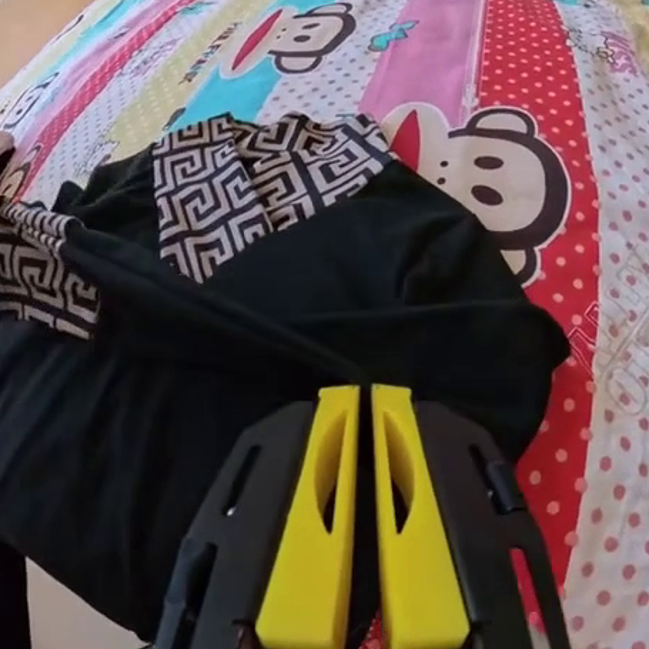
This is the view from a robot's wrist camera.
does the surface at (26, 471) exceed 10 cm in distance from the camera -> Yes
What is the distance between the camera and the surface at (575, 487)? -> I'd estimate 17.6 cm.
Which is closer to where the photo was taken from, the surface at (465, 350) or the surface at (244, 293)? -> That would be the surface at (465, 350).
Tell me the distance from the viewpoint to the surface at (147, 418). -> It's roughly 24.8 cm from the lens.
Distance from camera: which is greater, the surface at (611, 97) or the surface at (549, 469)? -> The surface at (611, 97) is more distant.
Not the pixel distance, the real one: how far is the surface at (244, 293) from the surface at (611, 97)? -> The distance is about 39.9 cm.
Give me the direct distance from the surface at (147, 418) to the surface at (465, 350). -> It comes to 20.4 cm.
What is the Euclidean distance between the surface at (549, 469) and the surface at (26, 471)? -> ~36.3 cm
